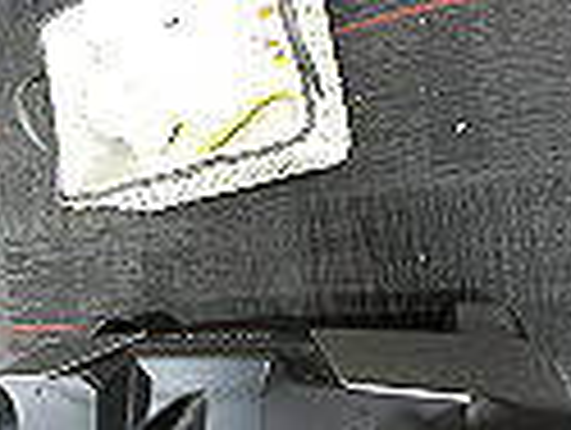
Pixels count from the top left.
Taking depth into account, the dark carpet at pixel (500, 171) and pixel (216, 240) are 42.9 cm apart.
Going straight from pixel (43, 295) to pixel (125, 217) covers 27.3 cm.
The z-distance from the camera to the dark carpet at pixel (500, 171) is 51.4 cm.
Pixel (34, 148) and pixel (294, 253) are 61.0 cm apart.
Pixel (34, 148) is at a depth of 82.1 cm.
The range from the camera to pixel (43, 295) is 81.4 cm.
